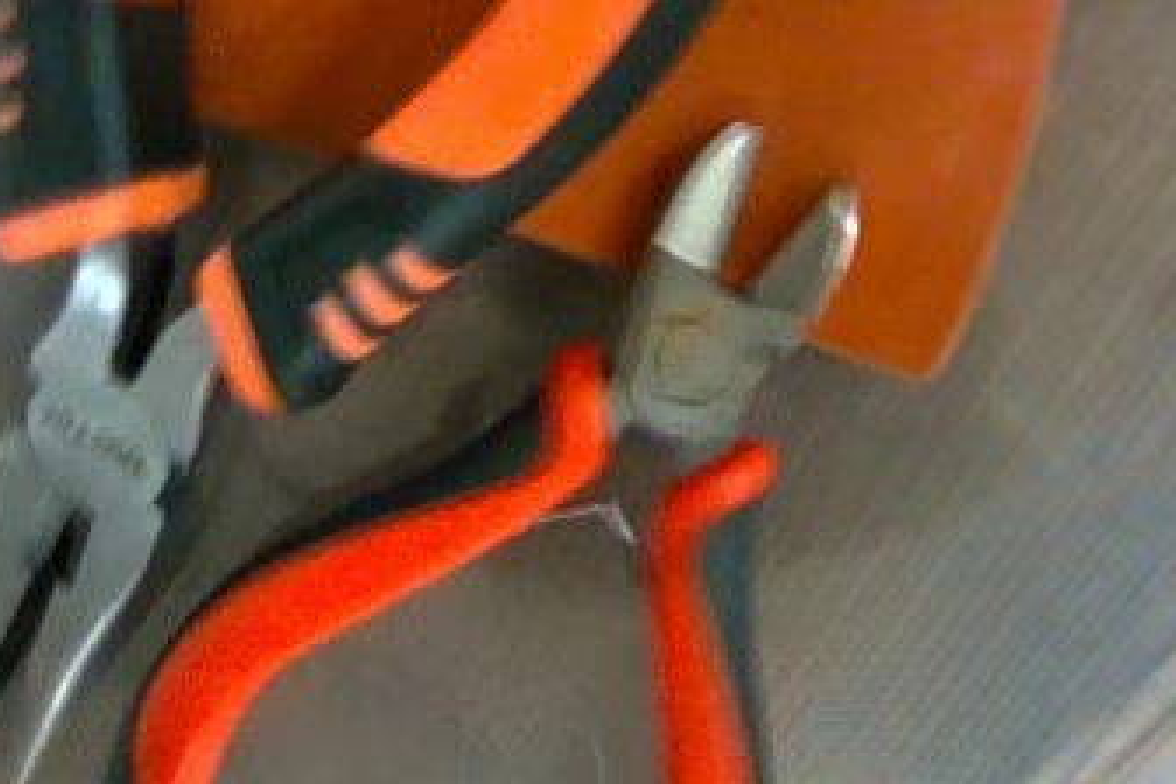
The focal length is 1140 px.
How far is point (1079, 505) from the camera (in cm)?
12.7
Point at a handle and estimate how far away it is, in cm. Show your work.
Pixel: (320, 281)
Edge pixels: (444, 65), (563, 180)
Apparent size = sqrt((563 - 444)**2 + (180 - 65)**2) = 165 px
Actual size ~ 1.3 cm
Depth = focal length * actual size / apparent size = 1140 * 1.3 / 165 = 9.0 cm
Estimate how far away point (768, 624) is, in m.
0.135
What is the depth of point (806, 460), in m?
0.128
